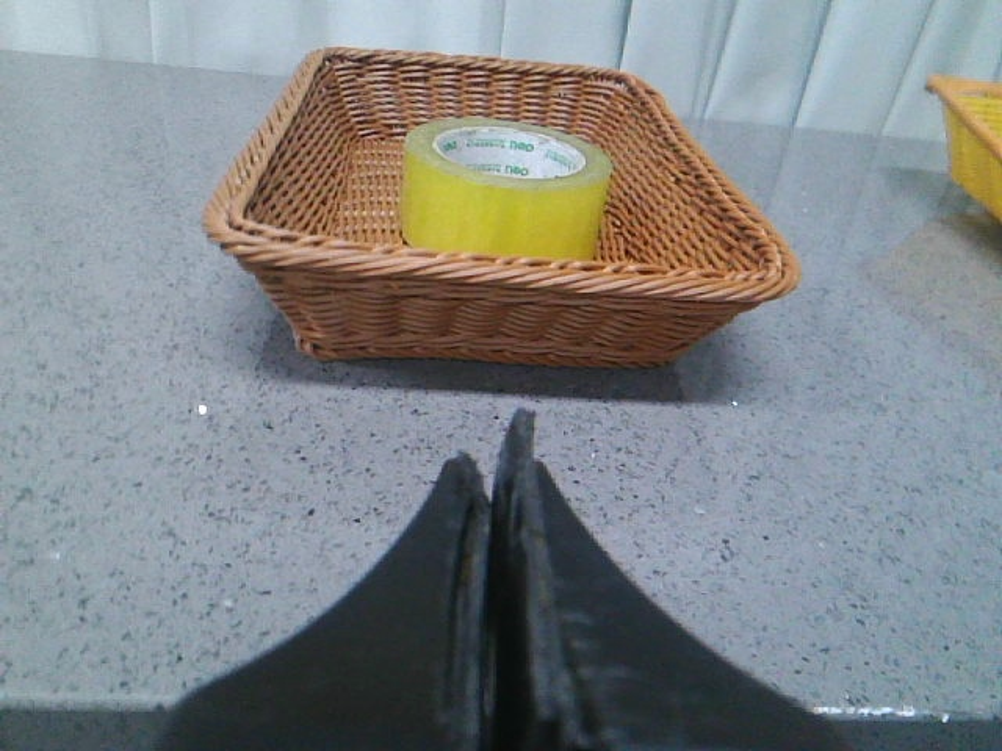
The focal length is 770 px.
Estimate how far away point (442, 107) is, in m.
0.57
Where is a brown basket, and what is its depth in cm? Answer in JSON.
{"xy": [301, 210], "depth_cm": 39.8}
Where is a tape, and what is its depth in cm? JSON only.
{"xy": [492, 186], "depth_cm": 36.1}
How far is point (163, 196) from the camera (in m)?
0.47
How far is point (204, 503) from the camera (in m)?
0.26
